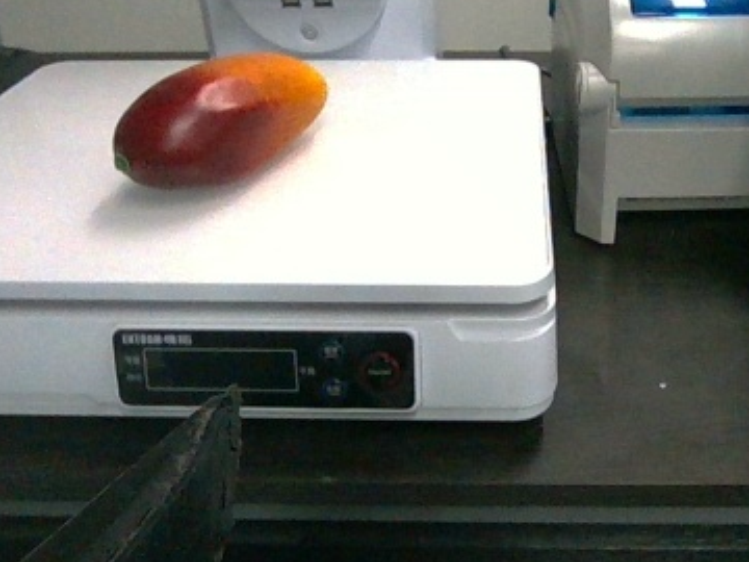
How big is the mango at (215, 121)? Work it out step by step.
Real span ~ 10.8 cm
Opposite edges: (113, 136), (323, 106)
Span in pixels = sqrt((323 - 113)**2 + (136 - 106)**2) = 212 px
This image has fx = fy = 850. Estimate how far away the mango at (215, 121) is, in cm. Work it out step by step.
Depth = focal length * real span / span in pixels = 850 * 10.8 / 212 = 43.3 cm
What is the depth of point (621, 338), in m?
0.46
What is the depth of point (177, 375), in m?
0.36
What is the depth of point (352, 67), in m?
0.59
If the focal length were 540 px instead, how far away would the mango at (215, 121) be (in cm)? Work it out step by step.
Depth = focal length * real span / span in pixels = 540 * 10.8 / 212 = 27.5 cm
